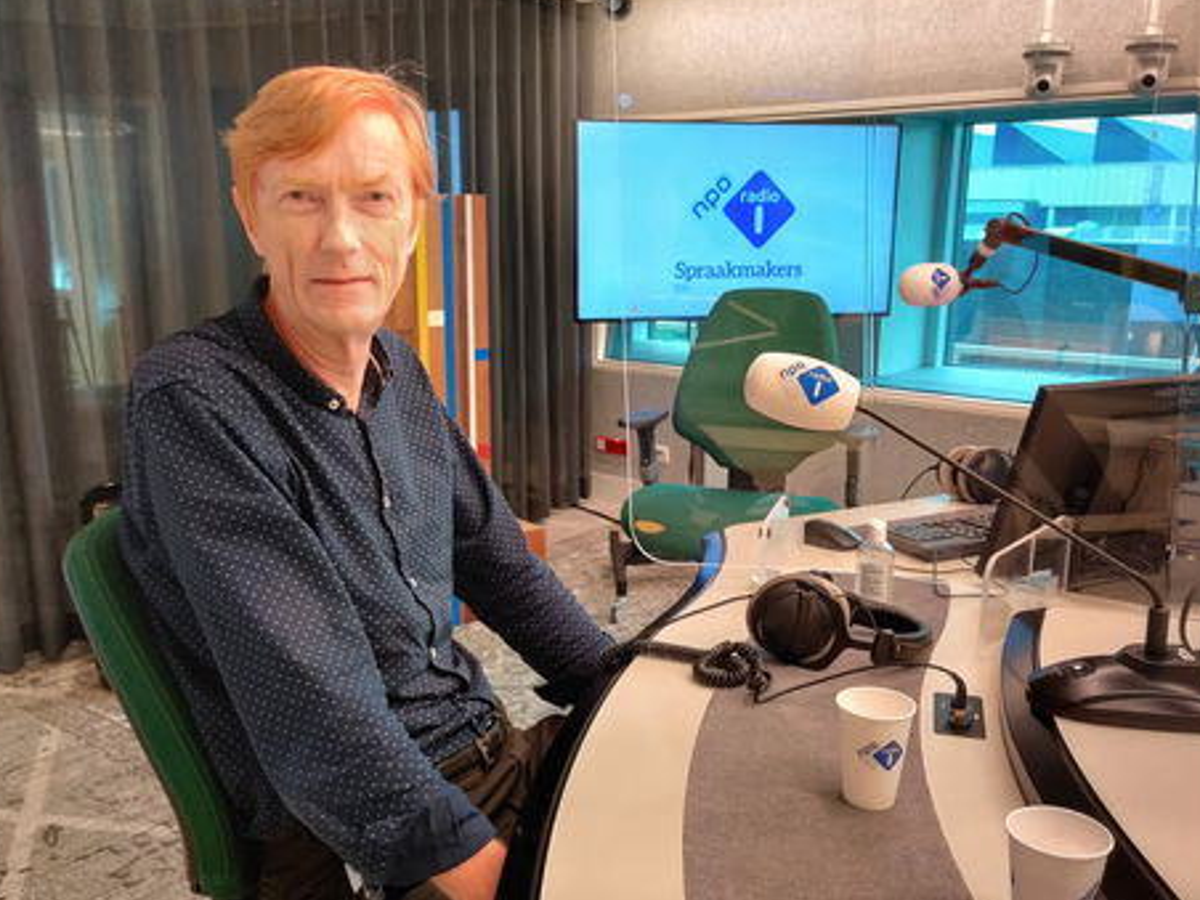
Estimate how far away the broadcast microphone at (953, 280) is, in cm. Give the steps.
Edges: (902, 301), (1031, 228)
True span across the view ≈ 26.8 cm
Span in the image = √((1031 - 902)² + (301 - 228)²) = 148 px
Focal length ≈ 1170 px
Depth = focal length · true span / span in the image = 1170 · 26.8 / 148 = 211.9 cm
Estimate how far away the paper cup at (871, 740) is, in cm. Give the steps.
Edges: (874, 685), (874, 812)
True span across the view ≈ 11.5 cm
Span in the image = 812 - 685 = 127 px
Depth = focal length · true span / span in the image = 1170 · 11.5 / 127 = 105.9 cm
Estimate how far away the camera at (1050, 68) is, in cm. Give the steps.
Edges: (1046, 37), (1046, 98)
True span across the view ≈ 19.0 cm
Span in the image = 98 - 37 = 61 px
Depth = focal length · true span / span in the image = 1170 · 19.0 / 61 = 364.4 cm
